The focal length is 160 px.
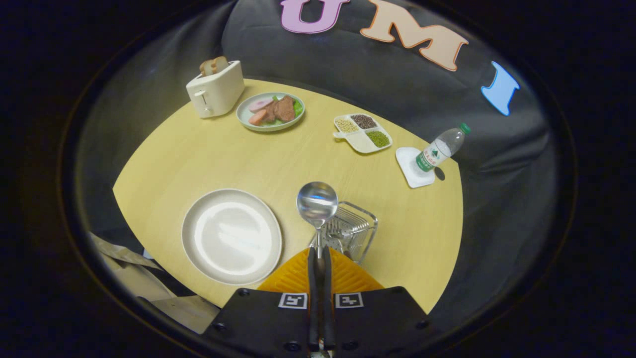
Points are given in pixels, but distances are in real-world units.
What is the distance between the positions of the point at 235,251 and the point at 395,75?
28.64 inches

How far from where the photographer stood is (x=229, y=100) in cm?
39.6

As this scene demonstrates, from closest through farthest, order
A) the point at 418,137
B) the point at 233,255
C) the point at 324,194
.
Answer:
the point at 324,194, the point at 233,255, the point at 418,137

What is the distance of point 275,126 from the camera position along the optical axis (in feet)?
1.269

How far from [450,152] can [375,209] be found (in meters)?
0.246

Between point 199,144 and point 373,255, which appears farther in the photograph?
point 199,144

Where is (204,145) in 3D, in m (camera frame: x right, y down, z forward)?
(-0.331, -0.131, 0.366)

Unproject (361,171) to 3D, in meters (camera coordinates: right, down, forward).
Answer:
(0.101, -0.040, 0.393)

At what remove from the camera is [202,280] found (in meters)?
0.226

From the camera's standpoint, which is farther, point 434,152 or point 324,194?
point 434,152

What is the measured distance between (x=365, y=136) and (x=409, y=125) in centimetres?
27.8

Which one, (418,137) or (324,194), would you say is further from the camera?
(418,137)

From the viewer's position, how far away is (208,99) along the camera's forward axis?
1.074 ft

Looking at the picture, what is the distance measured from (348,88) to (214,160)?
55.2 centimetres

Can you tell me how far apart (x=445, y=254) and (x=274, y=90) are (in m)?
0.877

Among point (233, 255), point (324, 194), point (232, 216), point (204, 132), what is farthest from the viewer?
point (204, 132)

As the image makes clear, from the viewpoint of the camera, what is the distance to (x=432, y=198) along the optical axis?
15.00 inches

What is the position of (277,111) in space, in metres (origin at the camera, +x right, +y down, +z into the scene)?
(-0.125, -0.247, 0.414)

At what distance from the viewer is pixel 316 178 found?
367 mm

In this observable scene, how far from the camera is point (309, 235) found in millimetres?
307

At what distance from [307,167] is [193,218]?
29.4 cm

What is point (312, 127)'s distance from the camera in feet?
1.458

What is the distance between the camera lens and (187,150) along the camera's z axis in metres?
0.352
